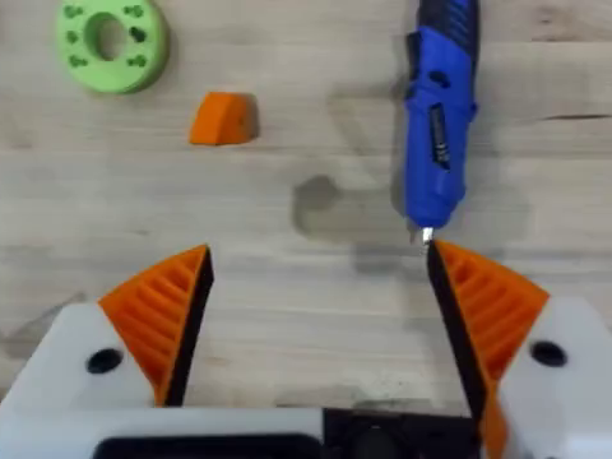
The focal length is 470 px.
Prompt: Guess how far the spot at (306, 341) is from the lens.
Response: Roughly 44.2 cm.

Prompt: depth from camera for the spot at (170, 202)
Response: Maybe 42.5 cm.

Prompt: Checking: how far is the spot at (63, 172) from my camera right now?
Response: Maybe 42.9 cm.

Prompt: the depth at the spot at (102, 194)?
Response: The depth is 43.0 cm.

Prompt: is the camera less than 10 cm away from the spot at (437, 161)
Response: Nope.

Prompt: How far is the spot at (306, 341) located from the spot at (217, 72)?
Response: I'd say 25.5 cm.

